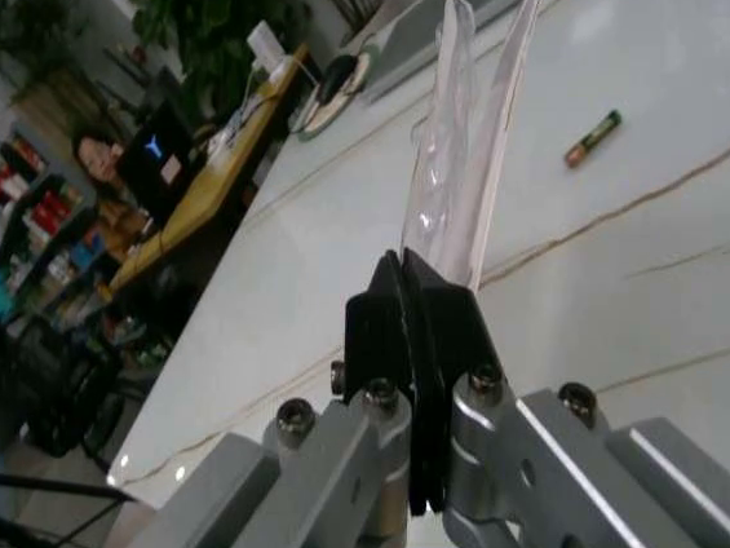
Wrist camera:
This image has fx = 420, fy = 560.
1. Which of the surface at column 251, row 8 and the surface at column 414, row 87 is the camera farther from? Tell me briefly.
The surface at column 251, row 8, it's more distant.
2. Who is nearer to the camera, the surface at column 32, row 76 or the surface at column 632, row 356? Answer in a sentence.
The surface at column 632, row 356 is closer to the camera.
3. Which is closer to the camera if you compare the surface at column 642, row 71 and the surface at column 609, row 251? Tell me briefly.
Looks like the surface at column 609, row 251.
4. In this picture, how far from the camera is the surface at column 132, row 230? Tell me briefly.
I'd say 215.2 cm.
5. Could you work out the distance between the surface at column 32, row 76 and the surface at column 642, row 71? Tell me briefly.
Roughly 386.0 cm in a straight line.
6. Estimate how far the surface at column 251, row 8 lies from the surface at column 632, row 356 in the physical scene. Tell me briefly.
Around 267.5 cm, point to point.
